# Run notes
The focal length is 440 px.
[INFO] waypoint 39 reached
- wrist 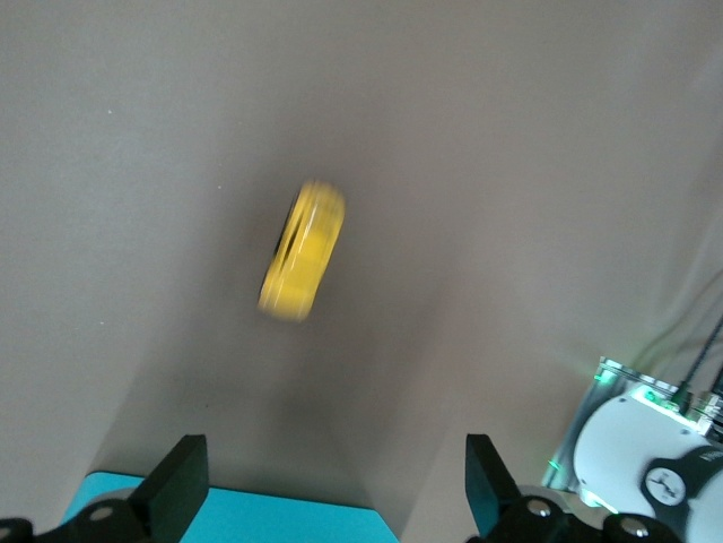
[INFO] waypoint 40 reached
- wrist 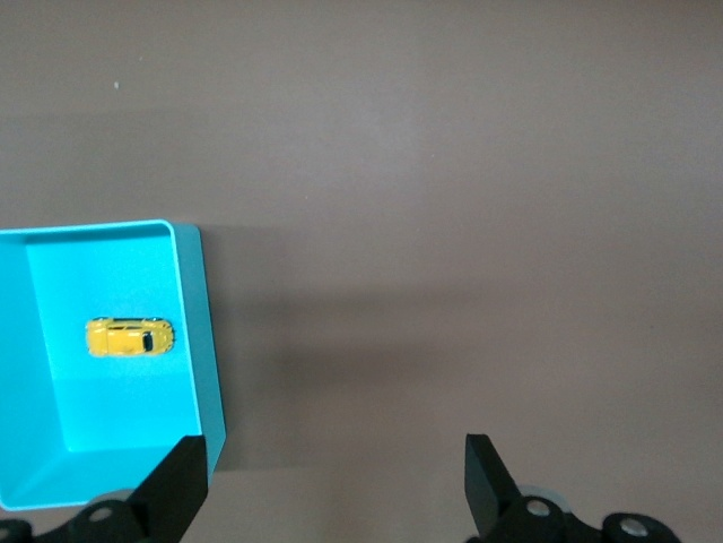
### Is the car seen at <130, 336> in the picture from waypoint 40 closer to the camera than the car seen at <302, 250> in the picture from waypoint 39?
No

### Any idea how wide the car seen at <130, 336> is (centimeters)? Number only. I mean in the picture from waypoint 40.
4.7

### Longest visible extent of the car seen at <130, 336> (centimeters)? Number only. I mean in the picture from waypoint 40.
10.3

